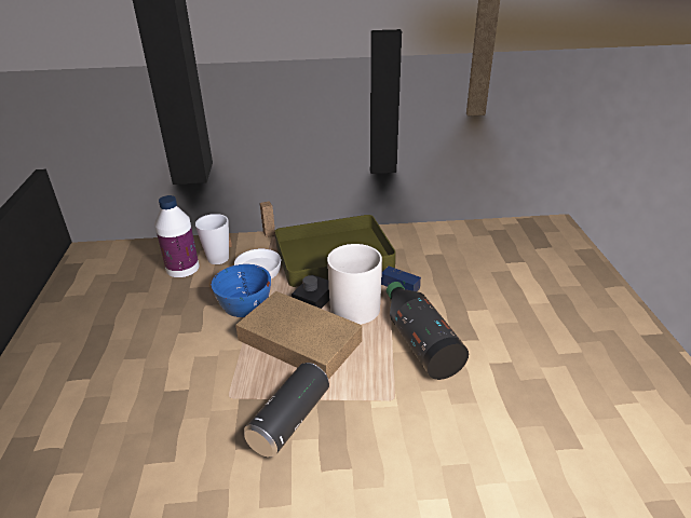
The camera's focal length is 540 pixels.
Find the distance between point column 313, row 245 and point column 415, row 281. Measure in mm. 250
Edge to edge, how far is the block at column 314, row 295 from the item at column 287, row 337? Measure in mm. 17
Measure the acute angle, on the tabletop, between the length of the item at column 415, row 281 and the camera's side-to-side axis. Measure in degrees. 34
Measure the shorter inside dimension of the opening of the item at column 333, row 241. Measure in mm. 158
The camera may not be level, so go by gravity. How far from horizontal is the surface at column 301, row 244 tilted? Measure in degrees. 1
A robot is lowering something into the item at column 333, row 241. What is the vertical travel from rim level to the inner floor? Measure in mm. 32
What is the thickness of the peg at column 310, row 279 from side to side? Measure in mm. 25
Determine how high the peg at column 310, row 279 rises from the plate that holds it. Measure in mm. 16
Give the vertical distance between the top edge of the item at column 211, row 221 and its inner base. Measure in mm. 82
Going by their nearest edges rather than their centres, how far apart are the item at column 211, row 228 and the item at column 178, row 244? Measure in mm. 8
